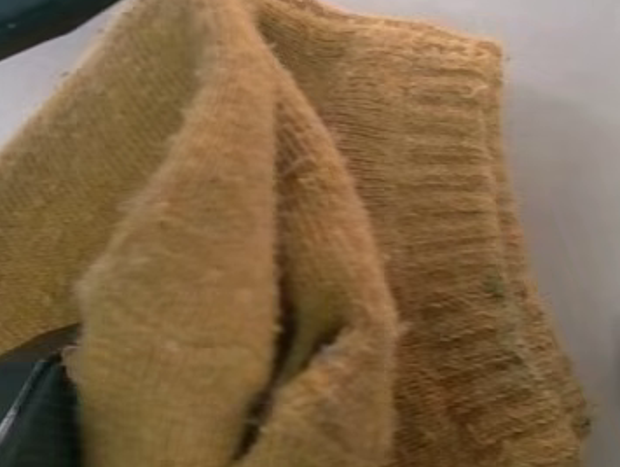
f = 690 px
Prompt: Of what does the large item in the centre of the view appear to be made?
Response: It appears to be made of a knitted, wool-like fabric.

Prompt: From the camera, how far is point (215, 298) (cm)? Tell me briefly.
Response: Around 6.7 cm.

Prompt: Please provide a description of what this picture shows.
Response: The picture shows a close view of a worn, fuzzy, mustard-yellow knitted item with a ribbed section, set against a pale grey surface, with dark objects at the left edge.

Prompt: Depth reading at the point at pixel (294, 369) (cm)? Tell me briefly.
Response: The camera is 7.1 cm from the point at pixel (294, 369).

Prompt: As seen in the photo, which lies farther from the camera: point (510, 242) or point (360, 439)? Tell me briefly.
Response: Point (510, 242).

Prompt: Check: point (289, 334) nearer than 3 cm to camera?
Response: No

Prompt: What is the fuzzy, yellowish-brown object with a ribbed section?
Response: It is a folded knitted textile item, possibly a sock or another garment.

